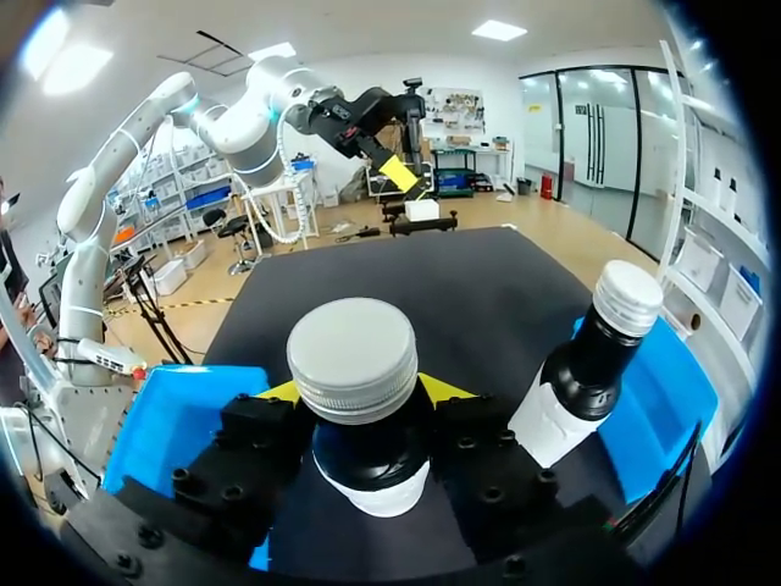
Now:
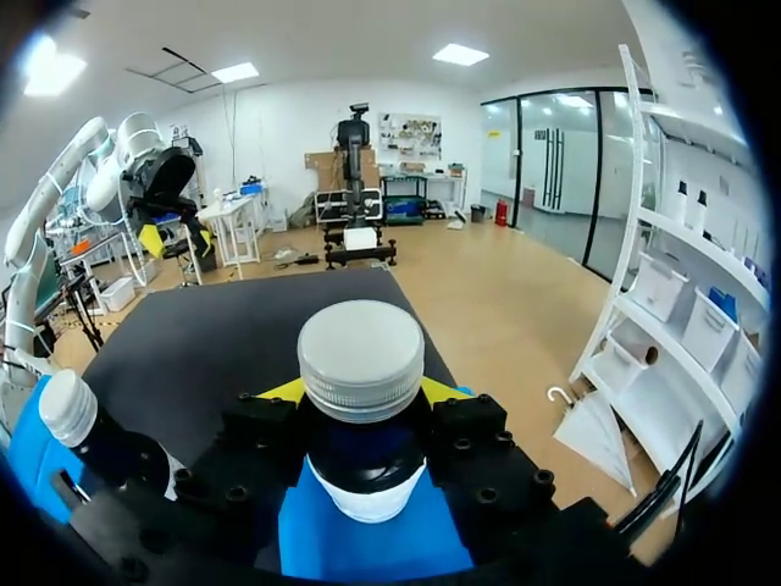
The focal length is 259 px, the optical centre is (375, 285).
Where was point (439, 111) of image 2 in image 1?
[480, 85]
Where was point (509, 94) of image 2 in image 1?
[547, 69]
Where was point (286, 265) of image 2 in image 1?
[347, 238]
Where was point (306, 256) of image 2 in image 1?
[367, 229]
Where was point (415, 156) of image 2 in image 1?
[460, 130]
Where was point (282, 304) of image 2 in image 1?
[450, 257]
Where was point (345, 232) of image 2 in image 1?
[407, 204]
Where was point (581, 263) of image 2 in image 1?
[625, 237]
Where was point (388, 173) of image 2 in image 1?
[436, 147]
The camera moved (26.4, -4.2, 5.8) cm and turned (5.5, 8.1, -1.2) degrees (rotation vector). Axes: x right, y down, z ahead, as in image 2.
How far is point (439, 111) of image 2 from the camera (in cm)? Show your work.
Same point in image 1: (480, 85)
Lens distortion: too large to triangulate
Depth ≈ 360.6 cm
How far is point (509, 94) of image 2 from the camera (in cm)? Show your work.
Same point in image 1: (547, 69)
Lens distortion: too large to triangulate
Depth ≈ 291.2 cm
